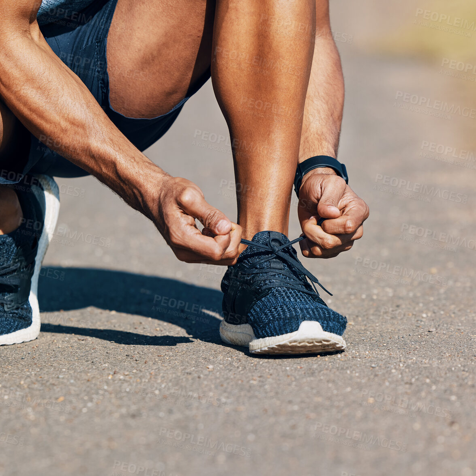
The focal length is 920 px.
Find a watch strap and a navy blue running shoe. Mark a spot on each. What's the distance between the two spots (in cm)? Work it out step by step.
Watch strap: at (317, 165), depth ≈ 122.3 cm
Navy blue running shoe: at (3, 275), depth ≈ 126.0 cm
Gap in the image plane ≈ 44.8 cm
Depth gap = 126.0 - 122.3 = 3.7 cm
Total distance = √(gap in the image plane² + depth gap²) = √(44.8² + 3.7²) = 45.0 cm
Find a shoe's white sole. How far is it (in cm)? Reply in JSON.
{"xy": [43, 244], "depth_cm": 131.3}
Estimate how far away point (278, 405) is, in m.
1.00
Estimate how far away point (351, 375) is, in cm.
106.4
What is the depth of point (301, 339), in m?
1.09
